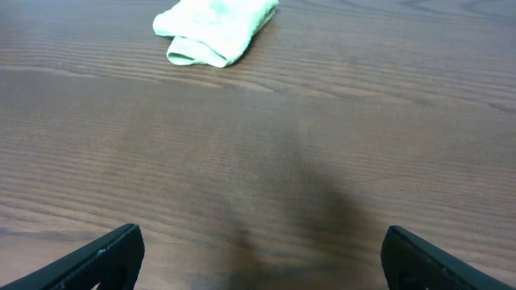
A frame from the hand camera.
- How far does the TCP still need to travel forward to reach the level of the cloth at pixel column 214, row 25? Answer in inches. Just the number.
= 11.9
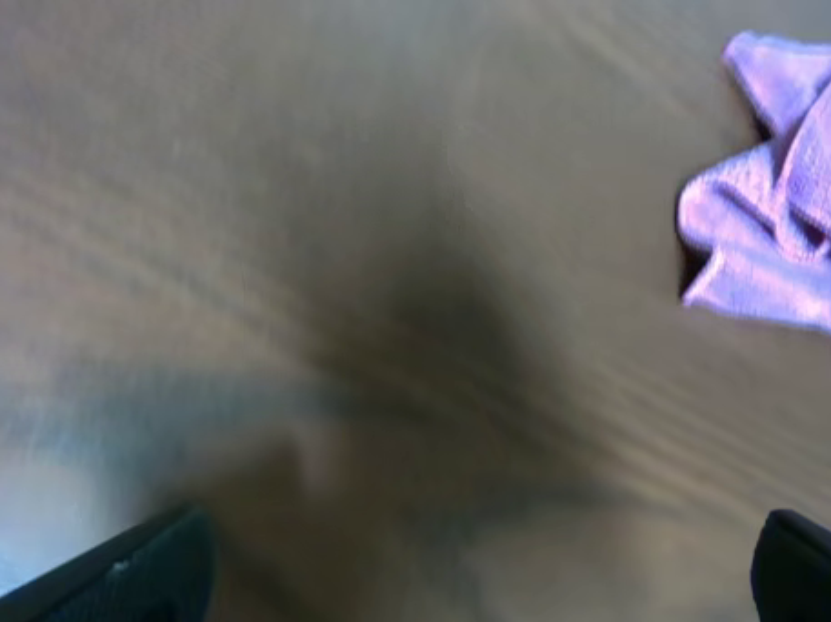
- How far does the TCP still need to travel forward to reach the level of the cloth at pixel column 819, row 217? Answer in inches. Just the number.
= 7.5
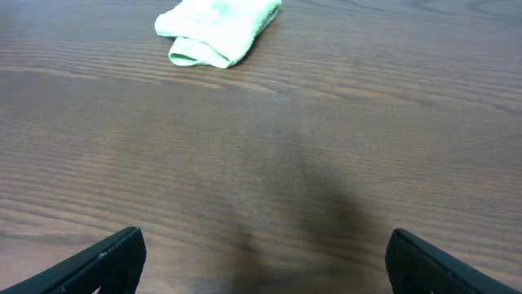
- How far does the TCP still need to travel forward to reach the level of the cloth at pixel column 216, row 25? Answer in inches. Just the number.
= 11.9
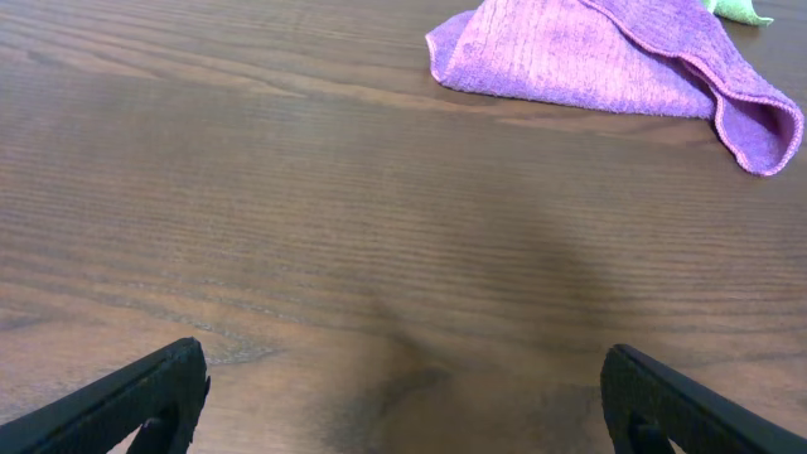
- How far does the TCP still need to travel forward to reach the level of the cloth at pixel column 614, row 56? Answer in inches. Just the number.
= 9.6
